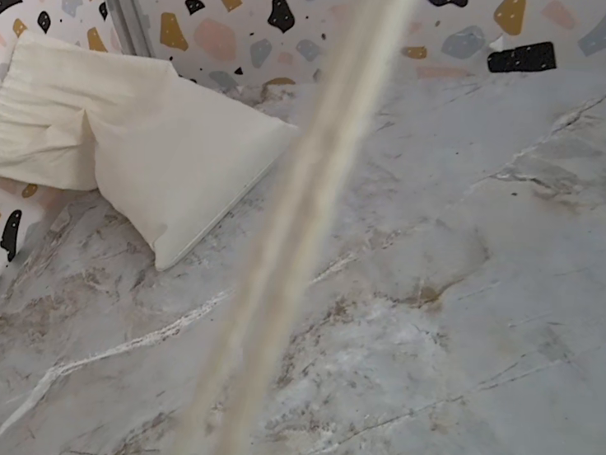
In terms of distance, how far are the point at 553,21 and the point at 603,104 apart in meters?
0.131

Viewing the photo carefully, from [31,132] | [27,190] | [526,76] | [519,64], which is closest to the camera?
[31,132]

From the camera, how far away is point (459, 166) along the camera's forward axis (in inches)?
21.43

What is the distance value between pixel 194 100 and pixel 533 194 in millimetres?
277

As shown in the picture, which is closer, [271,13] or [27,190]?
[27,190]

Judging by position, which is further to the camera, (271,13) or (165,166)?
(271,13)

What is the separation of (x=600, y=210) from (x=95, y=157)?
15.85 inches

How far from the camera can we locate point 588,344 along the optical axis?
416 mm

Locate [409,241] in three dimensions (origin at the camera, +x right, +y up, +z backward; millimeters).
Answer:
(74, -11, -487)

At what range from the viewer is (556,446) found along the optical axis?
373mm

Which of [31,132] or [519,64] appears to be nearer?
[31,132]

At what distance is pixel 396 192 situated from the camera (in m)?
0.529

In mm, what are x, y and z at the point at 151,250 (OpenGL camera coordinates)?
(-142, -22, -511)

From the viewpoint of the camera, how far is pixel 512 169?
533 millimetres

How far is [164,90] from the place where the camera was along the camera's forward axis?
520 millimetres

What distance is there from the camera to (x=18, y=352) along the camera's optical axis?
1.448ft

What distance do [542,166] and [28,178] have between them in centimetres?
45.4

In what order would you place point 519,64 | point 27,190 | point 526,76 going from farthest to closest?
point 519,64 → point 526,76 → point 27,190

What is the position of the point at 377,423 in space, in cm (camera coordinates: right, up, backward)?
(4.0, -11.5, -38.4)

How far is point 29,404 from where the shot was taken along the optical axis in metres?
0.403

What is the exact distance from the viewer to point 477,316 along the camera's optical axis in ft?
1.430

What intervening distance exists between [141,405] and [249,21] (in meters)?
0.483

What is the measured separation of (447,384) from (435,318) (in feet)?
0.161
